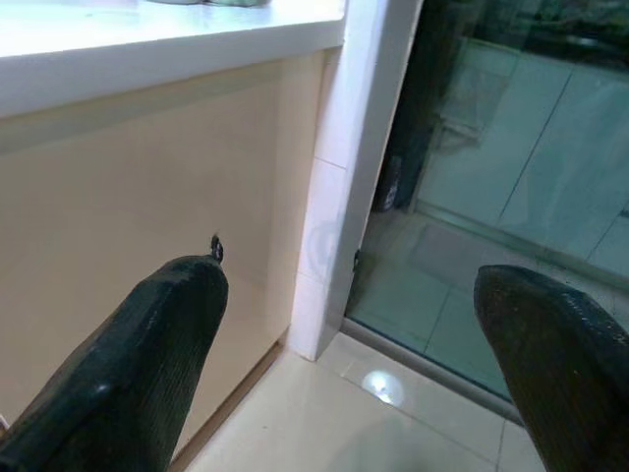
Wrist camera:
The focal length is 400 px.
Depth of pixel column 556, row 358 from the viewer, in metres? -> 0.071 m
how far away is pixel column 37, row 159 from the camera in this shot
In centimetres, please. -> 27.3 cm
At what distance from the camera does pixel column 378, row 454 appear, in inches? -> 34.2 in
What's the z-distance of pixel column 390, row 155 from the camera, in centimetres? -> 89.7 cm
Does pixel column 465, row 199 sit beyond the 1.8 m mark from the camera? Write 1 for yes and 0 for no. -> 0
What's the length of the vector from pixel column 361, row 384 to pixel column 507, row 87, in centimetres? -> 75.0 cm
